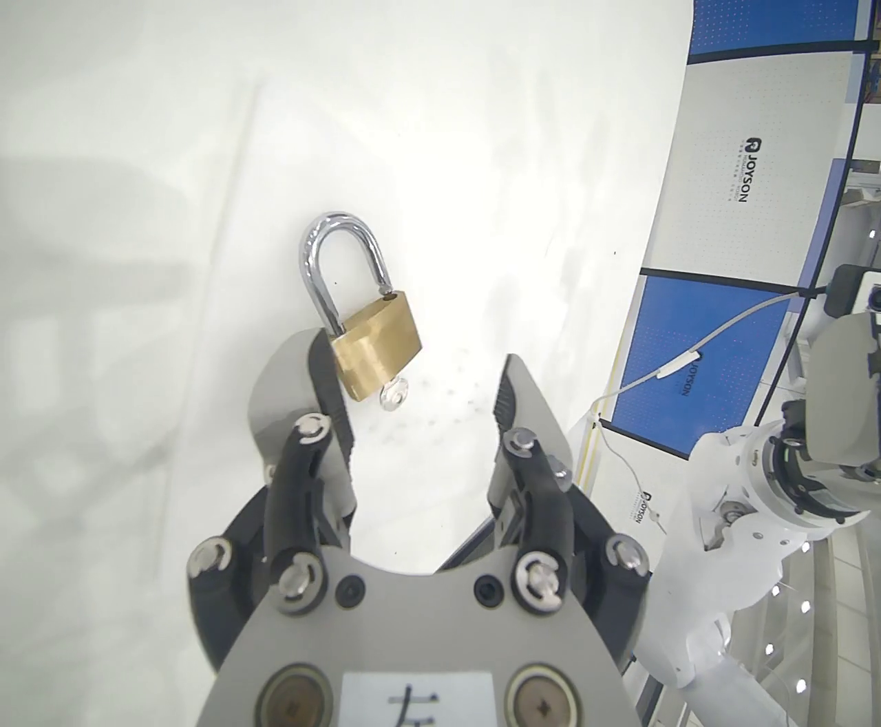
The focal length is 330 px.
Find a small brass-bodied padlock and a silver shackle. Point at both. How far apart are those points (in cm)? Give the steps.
Small brass-bodied padlock: pixel (377, 341), depth ≈ 14.0 cm
Silver shackle: pixel (328, 223), depth ≈ 12.4 cm
Gap across the image ≈ 4.7 cm
Depth gap = 14.0 - 12.4 = 1.6 cm
Total distance = sqrt(gap across the image^2 + depth gap^2) = sqrt(4.7^2 + 1.6^2) = 5.0 cm
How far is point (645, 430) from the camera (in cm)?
292.6
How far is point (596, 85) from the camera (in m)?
0.240
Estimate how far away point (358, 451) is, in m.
0.185
